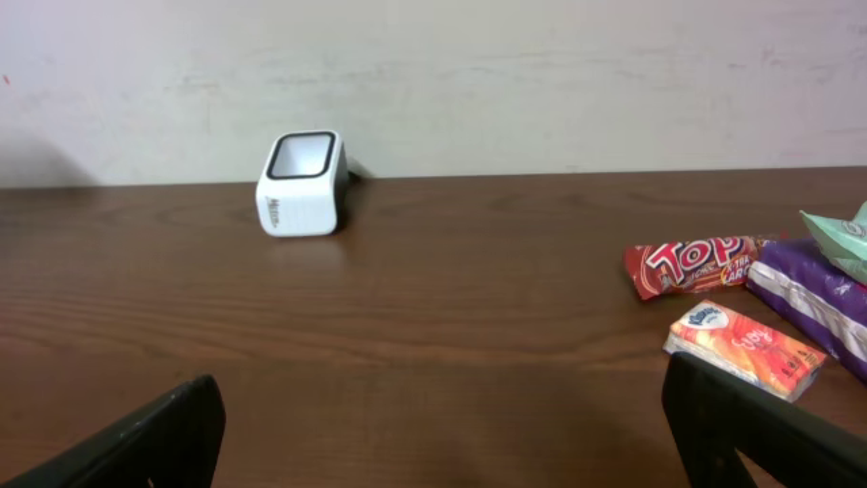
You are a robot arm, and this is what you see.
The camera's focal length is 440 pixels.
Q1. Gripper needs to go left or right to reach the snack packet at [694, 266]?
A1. Right

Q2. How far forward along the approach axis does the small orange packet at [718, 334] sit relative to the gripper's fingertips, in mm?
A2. Roughly 164 mm

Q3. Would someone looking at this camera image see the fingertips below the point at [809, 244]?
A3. Yes

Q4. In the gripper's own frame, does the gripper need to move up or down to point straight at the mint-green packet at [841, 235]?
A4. Down

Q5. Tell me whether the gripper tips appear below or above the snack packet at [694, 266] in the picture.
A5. Below

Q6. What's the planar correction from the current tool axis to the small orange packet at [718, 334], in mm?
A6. Right by 188 mm and down by 102 mm

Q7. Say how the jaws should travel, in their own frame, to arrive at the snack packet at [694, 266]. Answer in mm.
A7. Right by 211 mm, down by 92 mm and forward by 241 mm

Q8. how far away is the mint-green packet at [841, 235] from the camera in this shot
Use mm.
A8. Roughly 278 mm

